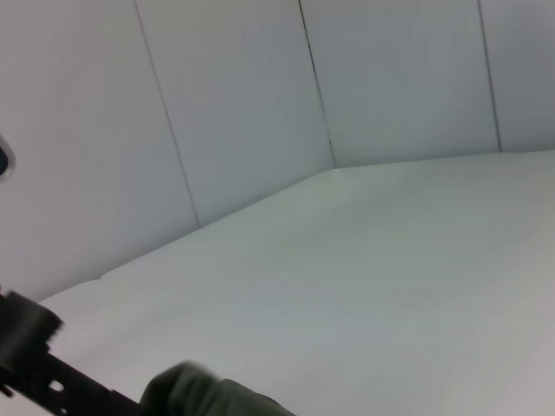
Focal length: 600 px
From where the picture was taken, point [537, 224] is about 0.66 m away.
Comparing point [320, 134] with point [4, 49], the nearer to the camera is point [4, 49].
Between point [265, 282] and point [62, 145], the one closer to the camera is point [265, 282].
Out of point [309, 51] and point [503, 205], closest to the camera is point [503, 205].
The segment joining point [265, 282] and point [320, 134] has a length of 0.66 m.
